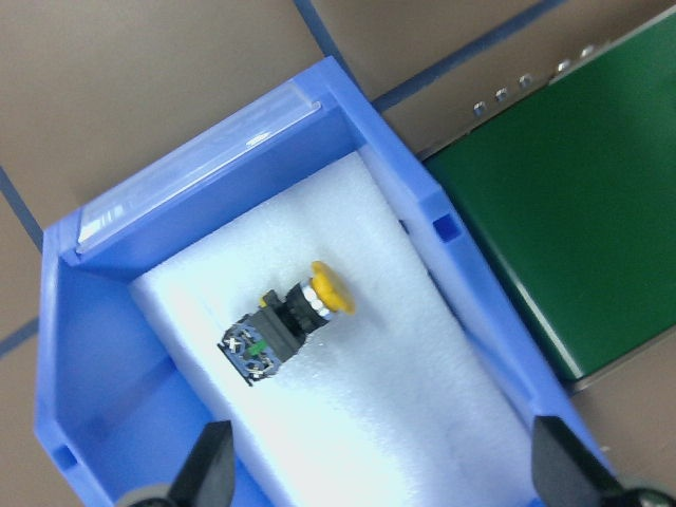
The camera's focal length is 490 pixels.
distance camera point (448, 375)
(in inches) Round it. 12 inches
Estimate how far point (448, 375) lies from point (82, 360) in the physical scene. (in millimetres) 208 millimetres
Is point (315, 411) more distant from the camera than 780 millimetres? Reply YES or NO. NO
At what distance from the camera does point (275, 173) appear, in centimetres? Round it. 29 centimetres
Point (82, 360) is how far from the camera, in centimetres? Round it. 24 centimetres
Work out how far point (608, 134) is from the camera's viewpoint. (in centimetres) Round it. 26 centimetres
